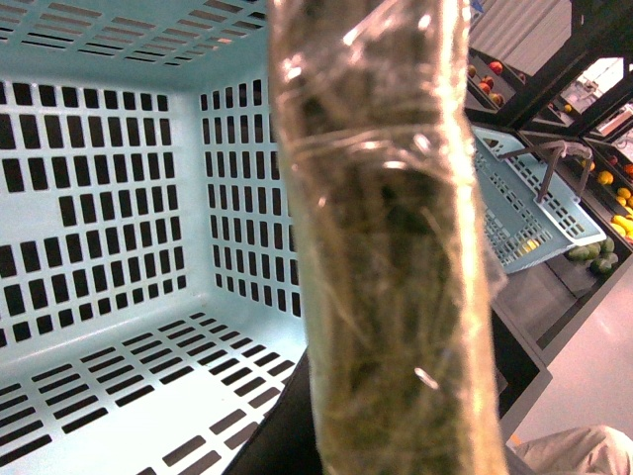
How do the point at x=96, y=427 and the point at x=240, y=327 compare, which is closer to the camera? point at x=96, y=427
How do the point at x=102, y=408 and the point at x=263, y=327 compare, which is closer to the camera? point at x=102, y=408
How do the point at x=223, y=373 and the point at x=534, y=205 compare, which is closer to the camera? point at x=223, y=373
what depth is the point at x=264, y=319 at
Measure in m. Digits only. 0.319
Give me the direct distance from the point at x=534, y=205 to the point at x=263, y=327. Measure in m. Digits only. 0.808
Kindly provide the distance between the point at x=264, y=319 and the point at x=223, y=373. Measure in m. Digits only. 0.056
